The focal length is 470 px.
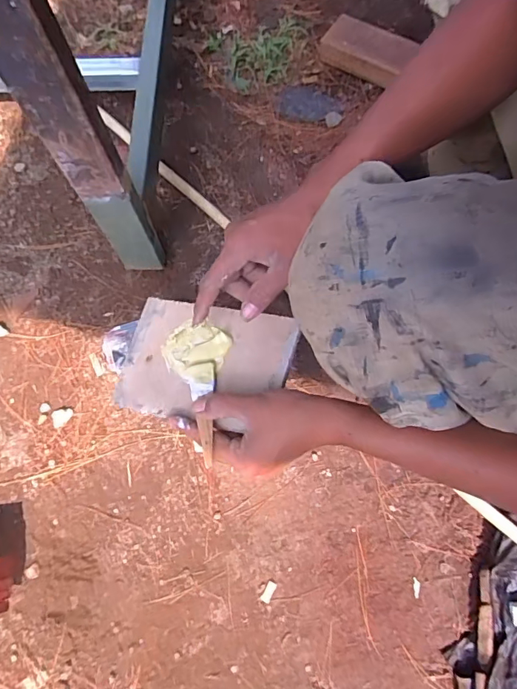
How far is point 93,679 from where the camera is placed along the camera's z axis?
1.909ft

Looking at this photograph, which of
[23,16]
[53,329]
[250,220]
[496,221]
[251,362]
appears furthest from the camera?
[53,329]

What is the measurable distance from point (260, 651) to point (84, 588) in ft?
0.78

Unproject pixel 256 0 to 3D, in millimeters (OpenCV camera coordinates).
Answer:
(-4, -638, 877)

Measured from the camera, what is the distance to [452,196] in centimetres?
30.0

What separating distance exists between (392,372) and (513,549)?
0.42 meters

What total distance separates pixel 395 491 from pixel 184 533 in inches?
11.54

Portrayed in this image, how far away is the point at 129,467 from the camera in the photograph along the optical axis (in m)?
0.66

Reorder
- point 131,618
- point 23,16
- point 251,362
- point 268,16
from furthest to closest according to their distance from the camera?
point 268,16 > point 131,618 > point 251,362 > point 23,16

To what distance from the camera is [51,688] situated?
576 mm

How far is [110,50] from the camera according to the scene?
0.85 meters

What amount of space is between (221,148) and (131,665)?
0.76 metres

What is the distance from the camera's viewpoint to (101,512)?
636 millimetres

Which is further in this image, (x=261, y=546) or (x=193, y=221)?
(x=193, y=221)

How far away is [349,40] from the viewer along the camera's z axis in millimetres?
779

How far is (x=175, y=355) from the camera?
1.666 ft

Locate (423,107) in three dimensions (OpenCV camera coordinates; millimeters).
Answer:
(144, -207, 412)

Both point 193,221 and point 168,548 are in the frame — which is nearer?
point 168,548

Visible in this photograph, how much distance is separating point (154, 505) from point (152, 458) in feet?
0.20

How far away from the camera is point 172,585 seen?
0.61 metres

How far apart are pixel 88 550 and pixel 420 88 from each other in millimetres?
648

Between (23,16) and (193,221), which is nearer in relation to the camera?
(23,16)

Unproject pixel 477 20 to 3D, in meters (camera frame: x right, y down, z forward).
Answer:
(0.177, -0.262, 0.382)
